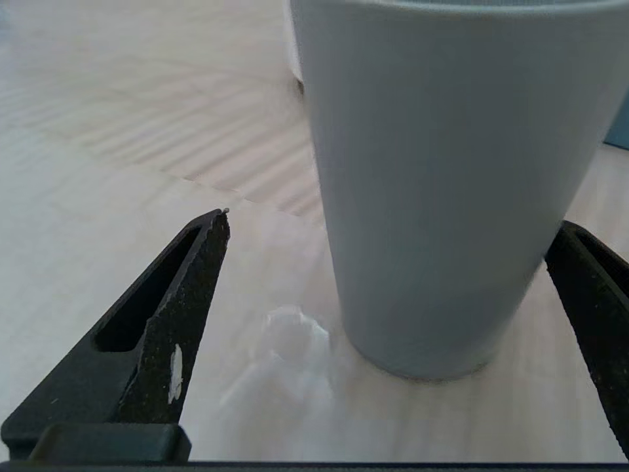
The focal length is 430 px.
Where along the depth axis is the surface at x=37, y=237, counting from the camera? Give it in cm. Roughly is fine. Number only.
22
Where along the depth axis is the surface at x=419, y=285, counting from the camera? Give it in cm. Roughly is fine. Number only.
10
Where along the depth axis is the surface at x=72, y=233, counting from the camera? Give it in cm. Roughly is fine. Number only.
22
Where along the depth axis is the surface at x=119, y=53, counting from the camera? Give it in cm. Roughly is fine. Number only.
43
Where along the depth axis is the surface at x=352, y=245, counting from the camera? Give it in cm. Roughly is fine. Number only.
10
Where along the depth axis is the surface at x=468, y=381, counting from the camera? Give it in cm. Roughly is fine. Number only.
14
